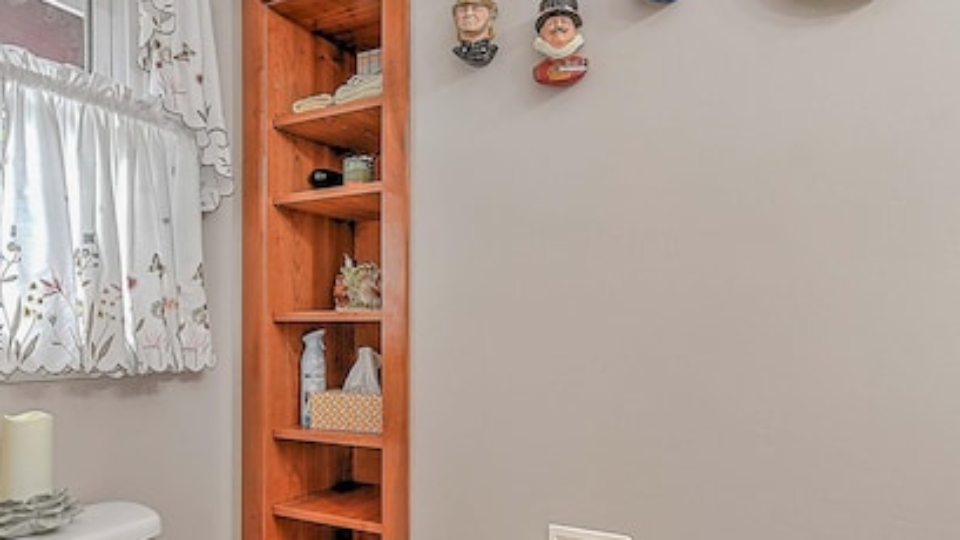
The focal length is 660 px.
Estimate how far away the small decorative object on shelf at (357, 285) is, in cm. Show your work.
Edges: (348, 254), (348, 310)
True span ~ 14.4 cm
Span in pixels = 310 - 254 = 56 px
Depth = focal length * true span / span in pixels = 660 * 14.4 / 56 = 169.7 cm
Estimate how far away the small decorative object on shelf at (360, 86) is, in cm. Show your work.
Edges: (331, 94), (383, 82)
True span ~ 12.9 cm
Span in pixels = sqrt((383 - 331)**2 + (94 - 82)**2) = 53 px
Depth = focal length * true span / span in pixels = 660 * 12.9 / 53 = 160.6 cm
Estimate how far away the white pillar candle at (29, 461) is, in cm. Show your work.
Edges: (26, 411), (26, 500)
True span ~ 15.7 cm
Span in pixels = 500 - 411 = 89 px
Depth = focal length * true span / span in pixels = 660 * 15.7 / 89 = 116.4 cm
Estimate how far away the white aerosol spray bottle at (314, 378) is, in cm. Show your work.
Edges: (313, 328), (311, 426)
True span ~ 25.9 cm
Span in pixels = sqrt((313 - 311)**2 + (426 - 328)**2) = 98 px
Depth = focal length * true span / span in pixels = 660 * 25.9 / 98 = 174.4 cm
